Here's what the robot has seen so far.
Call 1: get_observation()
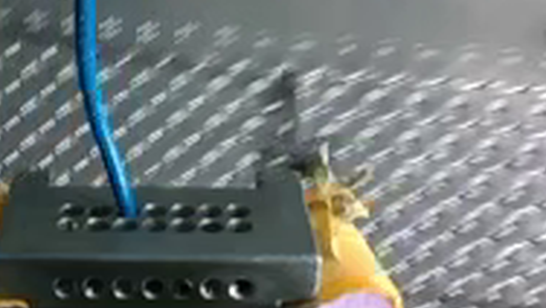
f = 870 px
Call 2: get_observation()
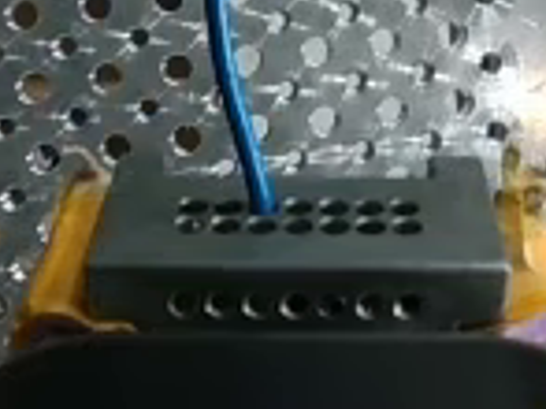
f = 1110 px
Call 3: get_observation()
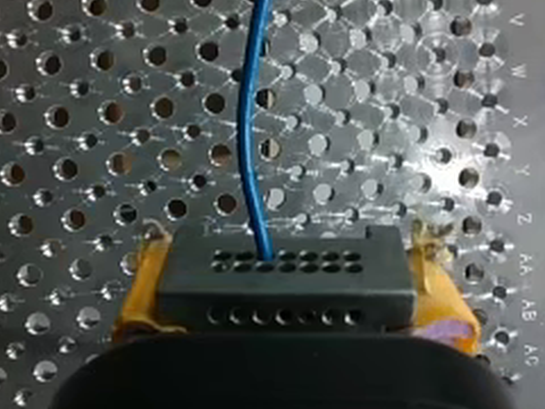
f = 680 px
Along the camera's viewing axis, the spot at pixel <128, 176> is 268 millimetres out.
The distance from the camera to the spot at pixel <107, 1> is 260 millimetres.
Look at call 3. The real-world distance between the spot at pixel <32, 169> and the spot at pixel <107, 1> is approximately 70 millimetres.
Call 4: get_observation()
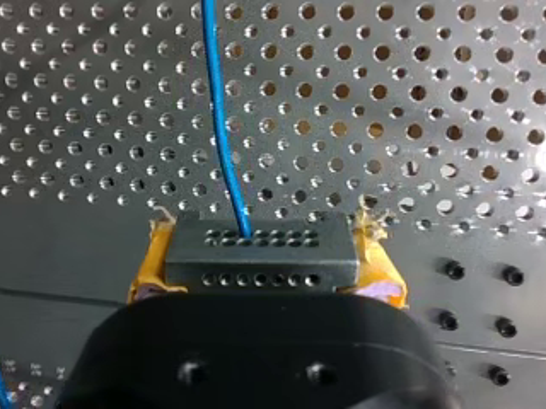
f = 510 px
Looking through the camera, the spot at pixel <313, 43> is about 276 millimetres away.
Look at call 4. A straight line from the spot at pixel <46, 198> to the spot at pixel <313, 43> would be 190 millimetres long.
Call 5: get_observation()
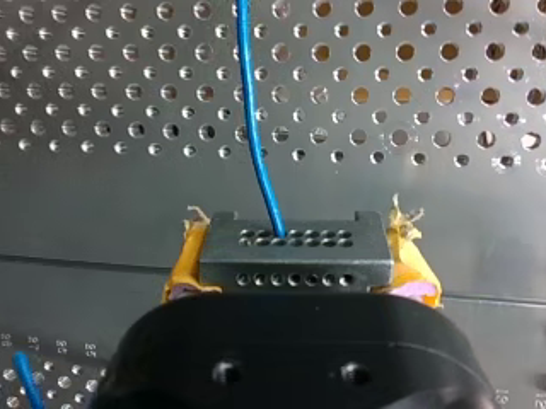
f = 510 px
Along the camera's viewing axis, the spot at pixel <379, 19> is 238 millimetres out.
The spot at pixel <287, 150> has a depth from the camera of 262 millimetres.
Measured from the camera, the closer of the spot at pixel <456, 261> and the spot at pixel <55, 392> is the spot at pixel <456, 261>.
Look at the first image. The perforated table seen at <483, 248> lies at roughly 484 millimetres from the camera.
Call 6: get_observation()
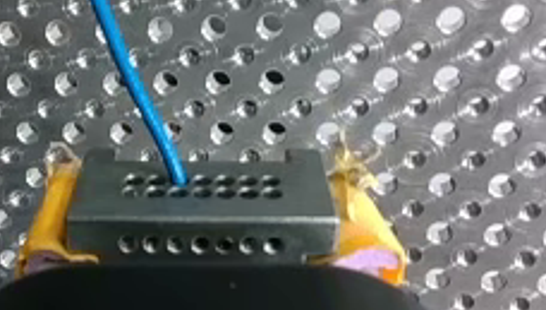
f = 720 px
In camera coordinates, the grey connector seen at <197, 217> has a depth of 123 millimetres.
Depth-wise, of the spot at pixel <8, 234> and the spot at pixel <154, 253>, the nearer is the spot at pixel <154, 253>.
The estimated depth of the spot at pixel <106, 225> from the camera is 123 millimetres.
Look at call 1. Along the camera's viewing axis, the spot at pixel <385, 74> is 453 millimetres out.
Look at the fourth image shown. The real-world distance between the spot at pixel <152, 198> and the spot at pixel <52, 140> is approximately 73 millimetres.
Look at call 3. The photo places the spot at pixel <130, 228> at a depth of 271 millimetres.
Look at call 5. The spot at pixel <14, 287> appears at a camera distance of 323 millimetres.
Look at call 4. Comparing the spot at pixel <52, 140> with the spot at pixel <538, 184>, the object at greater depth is the spot at pixel <52, 140>.
